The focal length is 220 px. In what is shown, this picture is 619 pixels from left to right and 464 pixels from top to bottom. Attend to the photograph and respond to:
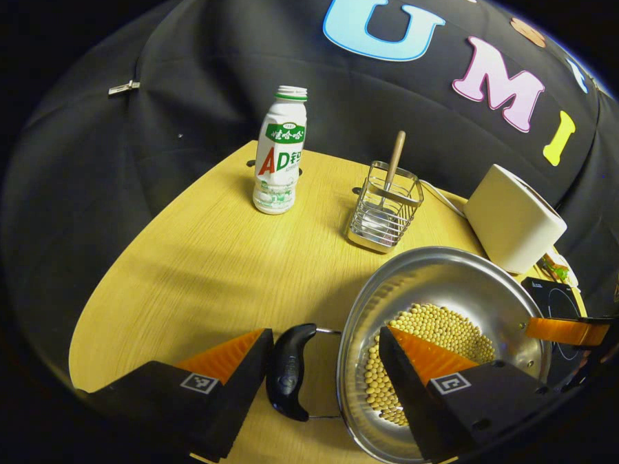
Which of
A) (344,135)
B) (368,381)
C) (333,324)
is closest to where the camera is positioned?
(368,381)

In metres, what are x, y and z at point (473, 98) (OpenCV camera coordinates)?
(0.471, -0.453, 0.394)

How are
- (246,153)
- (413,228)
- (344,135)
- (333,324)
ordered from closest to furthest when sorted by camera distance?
(333,324), (413,228), (246,153), (344,135)

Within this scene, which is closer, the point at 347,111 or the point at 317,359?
the point at 317,359

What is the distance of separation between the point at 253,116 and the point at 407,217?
1.645 ft

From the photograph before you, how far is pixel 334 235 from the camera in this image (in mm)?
304

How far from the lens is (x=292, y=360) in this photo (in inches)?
4.52

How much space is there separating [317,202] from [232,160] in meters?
0.222

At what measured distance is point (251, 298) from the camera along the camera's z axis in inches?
8.04

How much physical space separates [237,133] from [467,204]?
0.646 metres

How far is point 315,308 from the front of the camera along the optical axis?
0.689 ft

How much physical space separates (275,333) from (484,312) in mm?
264

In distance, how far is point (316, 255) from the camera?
269 millimetres

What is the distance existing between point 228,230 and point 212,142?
1.480ft

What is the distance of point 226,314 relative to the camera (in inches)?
7.25

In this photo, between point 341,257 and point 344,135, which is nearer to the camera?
point 341,257

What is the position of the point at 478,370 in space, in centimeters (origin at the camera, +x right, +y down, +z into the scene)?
(7.5, 7.3, 5.8)

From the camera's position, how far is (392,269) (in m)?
0.189

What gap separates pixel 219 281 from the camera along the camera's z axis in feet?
0.692

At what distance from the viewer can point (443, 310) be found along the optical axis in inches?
8.62

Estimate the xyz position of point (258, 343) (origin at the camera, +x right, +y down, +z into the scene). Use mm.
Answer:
(-33, 80, 120)

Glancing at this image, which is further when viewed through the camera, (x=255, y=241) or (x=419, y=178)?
(x=419, y=178)

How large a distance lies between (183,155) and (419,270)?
0.697 m
